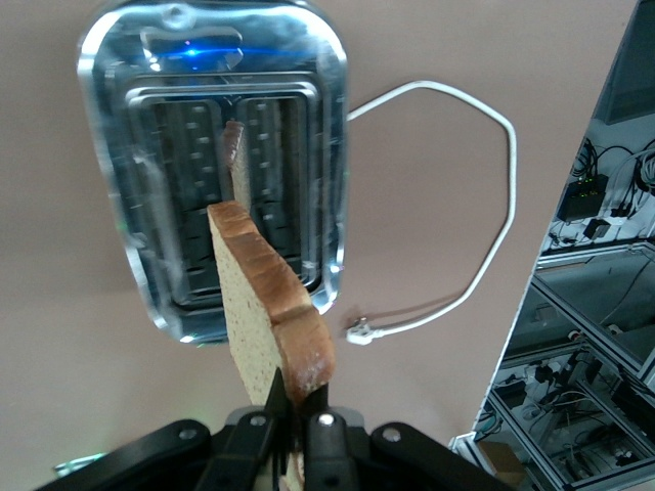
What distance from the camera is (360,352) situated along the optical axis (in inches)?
25.10

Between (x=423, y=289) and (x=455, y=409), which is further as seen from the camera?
(x=455, y=409)

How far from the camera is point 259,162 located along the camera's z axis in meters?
0.274

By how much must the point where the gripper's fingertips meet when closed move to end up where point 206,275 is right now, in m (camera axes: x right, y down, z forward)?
(-0.081, -0.038, 0.131)

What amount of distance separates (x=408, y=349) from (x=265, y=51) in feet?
1.820

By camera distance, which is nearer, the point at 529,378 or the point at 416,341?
the point at 416,341

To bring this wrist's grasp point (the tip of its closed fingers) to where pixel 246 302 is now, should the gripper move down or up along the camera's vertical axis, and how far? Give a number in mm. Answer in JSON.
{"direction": "up", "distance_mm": 36}

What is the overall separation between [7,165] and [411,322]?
1.790ft

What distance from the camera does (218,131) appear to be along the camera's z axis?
0.240 meters

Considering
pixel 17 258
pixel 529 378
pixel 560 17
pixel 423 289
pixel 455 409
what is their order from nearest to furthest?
1. pixel 17 258
2. pixel 560 17
3. pixel 423 289
4. pixel 455 409
5. pixel 529 378

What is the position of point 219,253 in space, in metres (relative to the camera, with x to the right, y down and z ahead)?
(-0.056, 0.003, 0.201)

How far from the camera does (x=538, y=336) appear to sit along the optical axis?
6.709ft

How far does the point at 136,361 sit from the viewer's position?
1.716 ft

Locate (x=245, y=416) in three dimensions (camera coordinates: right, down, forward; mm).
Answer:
(-26, 51, 119)

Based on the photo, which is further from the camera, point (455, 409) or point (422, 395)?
point (455, 409)

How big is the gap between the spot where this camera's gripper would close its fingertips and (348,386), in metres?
0.540

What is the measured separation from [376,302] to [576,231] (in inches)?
54.75

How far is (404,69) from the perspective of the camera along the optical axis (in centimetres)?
43.0

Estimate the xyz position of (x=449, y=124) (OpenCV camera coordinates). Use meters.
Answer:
(0.145, -0.149, 0.478)

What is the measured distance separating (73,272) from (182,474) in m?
0.417

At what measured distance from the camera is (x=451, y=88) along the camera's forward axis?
0.453 meters

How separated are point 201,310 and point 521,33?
455mm

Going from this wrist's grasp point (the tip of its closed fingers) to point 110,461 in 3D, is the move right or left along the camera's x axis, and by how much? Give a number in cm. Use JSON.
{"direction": "left", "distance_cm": 4.5}

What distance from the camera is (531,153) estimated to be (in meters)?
0.534

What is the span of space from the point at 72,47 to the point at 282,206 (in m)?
0.239

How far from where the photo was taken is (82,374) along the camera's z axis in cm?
50.8

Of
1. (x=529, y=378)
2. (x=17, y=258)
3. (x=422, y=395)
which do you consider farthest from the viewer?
(x=529, y=378)
